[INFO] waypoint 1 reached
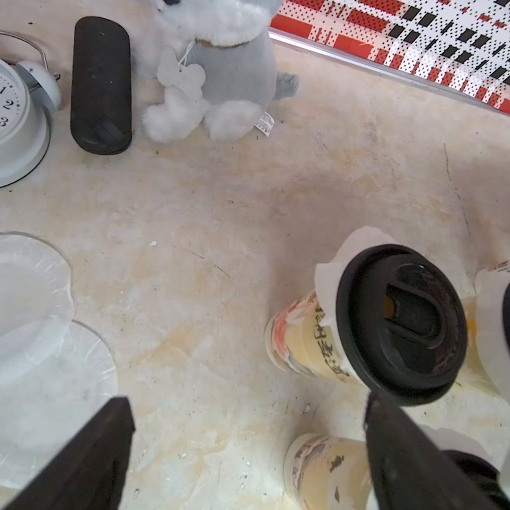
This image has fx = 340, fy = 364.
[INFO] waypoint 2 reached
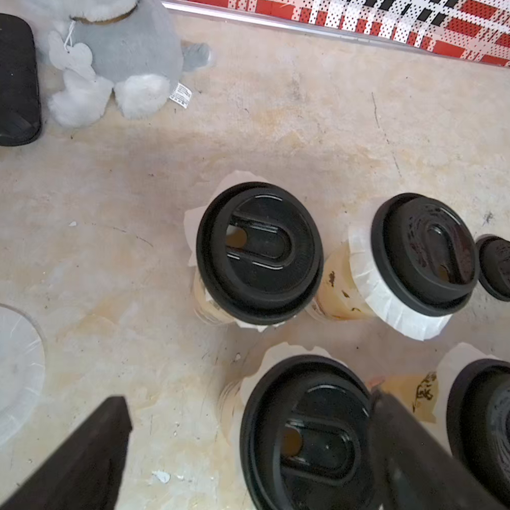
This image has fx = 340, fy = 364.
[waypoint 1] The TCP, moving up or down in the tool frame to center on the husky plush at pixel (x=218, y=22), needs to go 3.7 in up.
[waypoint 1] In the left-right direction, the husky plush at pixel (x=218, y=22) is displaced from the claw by 0.9 in left.
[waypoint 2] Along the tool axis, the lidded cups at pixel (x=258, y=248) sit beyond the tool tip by 4.9 in.
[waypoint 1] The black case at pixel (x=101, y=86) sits 14.0 in from the gripper's fingertips.
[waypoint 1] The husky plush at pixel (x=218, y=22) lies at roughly 11.1 in from the camera.
